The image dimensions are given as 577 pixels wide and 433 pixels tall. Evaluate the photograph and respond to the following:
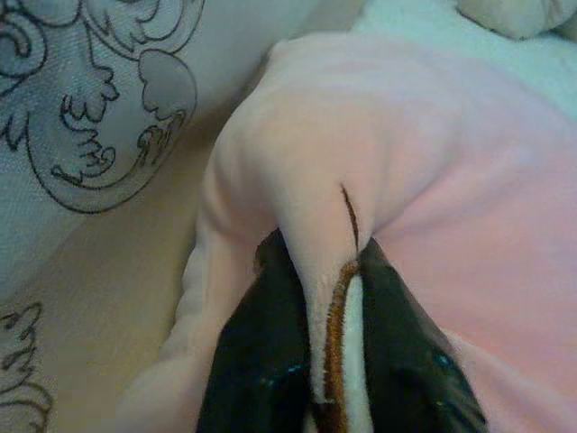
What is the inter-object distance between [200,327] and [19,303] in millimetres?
72

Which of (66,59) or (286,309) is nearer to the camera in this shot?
(286,309)

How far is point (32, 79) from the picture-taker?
0.339ft

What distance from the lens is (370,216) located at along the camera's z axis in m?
0.083

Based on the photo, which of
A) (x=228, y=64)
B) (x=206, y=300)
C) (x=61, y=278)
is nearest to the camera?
(x=206, y=300)

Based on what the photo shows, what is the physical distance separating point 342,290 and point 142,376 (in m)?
0.072

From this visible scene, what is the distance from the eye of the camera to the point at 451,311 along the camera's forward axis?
10.3 cm

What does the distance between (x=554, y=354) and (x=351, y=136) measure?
0.267 feet

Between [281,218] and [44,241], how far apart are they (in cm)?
9.8

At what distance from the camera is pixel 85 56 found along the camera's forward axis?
119mm

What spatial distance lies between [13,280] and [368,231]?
0.117 m

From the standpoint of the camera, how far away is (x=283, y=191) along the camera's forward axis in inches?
3.18

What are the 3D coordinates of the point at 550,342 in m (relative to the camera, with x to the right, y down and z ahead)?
(0.072, 0.035, 0.103)

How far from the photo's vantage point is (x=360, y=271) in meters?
0.069

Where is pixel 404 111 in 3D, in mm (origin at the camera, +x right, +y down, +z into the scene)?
(35, -33, 116)

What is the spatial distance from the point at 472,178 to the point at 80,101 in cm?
13.7

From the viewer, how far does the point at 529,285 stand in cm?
11.4

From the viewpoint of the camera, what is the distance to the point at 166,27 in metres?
0.157

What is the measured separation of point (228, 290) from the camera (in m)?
0.115

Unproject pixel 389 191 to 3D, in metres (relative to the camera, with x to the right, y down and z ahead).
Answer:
(0.026, -0.007, 0.100)

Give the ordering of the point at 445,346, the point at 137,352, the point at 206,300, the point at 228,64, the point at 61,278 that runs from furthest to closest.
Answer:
the point at 228,64, the point at 137,352, the point at 61,278, the point at 206,300, the point at 445,346

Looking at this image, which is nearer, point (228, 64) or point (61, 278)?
point (61, 278)

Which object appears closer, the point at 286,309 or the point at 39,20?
the point at 286,309
